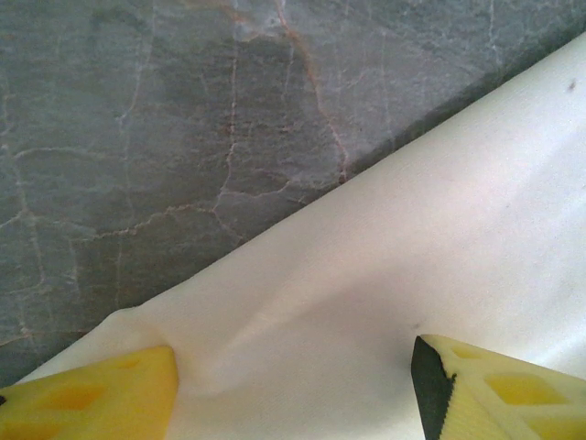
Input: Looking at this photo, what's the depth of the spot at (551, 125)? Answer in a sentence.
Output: Looking through the camera, the spot at (551, 125) is about 3.3 inches away.
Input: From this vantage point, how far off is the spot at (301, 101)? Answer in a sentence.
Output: The photo places the spot at (301, 101) at a depth of 3.1 inches.
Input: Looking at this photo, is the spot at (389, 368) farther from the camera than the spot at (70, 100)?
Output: yep
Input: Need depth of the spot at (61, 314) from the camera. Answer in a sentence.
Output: The distance between the lens and the spot at (61, 314) is 3.4 inches.
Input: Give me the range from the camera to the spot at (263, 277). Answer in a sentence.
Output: The photo places the spot at (263, 277) at a depth of 3.4 inches.
